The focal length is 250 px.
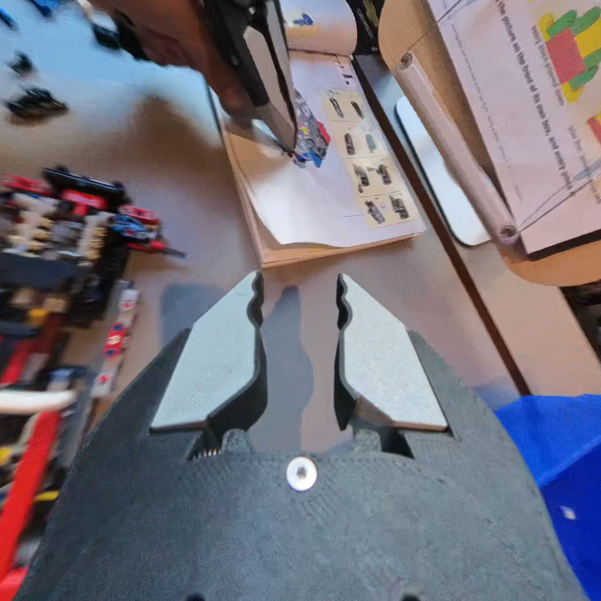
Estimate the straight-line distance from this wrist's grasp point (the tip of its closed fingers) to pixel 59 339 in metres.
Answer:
0.169

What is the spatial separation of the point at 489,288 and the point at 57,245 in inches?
16.67

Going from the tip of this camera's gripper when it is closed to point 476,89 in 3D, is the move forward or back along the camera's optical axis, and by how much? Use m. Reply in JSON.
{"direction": "forward", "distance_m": 0.078}

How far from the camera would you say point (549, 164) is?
22.0cm

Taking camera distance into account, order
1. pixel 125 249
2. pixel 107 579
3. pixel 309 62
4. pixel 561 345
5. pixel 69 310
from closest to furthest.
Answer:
pixel 107 579
pixel 69 310
pixel 125 249
pixel 309 62
pixel 561 345

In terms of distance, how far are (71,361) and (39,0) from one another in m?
0.308

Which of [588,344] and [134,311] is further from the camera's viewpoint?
[588,344]

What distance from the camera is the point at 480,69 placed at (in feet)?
0.744

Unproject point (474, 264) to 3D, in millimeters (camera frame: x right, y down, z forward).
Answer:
(220, -45, 320)

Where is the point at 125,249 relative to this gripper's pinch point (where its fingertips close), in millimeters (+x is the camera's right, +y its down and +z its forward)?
(-129, -24, 34)

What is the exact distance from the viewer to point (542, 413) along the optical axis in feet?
0.751

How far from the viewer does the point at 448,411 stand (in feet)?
0.216

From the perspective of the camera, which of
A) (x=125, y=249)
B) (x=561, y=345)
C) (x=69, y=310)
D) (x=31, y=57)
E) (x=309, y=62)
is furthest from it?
(x=561, y=345)

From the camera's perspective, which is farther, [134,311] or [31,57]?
[31,57]

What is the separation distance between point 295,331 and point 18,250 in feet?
0.612

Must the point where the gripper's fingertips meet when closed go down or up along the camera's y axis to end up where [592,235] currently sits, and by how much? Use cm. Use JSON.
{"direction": "up", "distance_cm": 4.3}

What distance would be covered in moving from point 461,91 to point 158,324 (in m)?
0.343

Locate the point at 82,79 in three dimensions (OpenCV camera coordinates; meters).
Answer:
(-0.190, -0.193, 0.219)

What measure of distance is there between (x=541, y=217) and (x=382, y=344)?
0.838ft

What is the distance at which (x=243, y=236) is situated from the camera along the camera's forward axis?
0.231 meters

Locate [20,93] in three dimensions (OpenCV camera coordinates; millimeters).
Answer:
(-223, -165, 201)

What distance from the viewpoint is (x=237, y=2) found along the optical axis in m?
0.159

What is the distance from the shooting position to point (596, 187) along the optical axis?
211 mm

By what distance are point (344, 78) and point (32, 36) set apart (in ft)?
0.999

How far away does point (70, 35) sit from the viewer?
0.740 feet

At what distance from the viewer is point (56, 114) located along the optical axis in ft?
0.673

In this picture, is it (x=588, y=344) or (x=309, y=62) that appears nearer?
(x=309, y=62)
